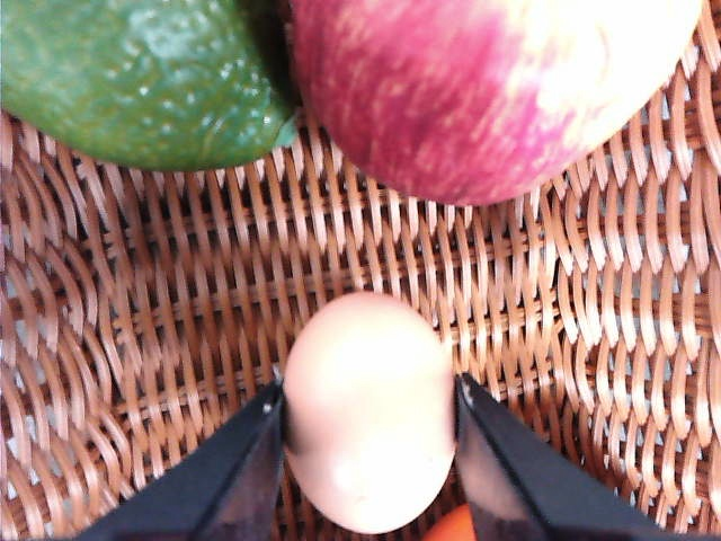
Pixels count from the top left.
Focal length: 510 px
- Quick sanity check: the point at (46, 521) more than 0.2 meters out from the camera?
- No.
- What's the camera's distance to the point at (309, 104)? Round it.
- Estimated at 14 centimeters.
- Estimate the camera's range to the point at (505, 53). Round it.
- 7 centimeters or so.
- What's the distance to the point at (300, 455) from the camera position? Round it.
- It's 11 centimeters away.
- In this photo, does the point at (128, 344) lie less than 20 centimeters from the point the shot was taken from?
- Yes.
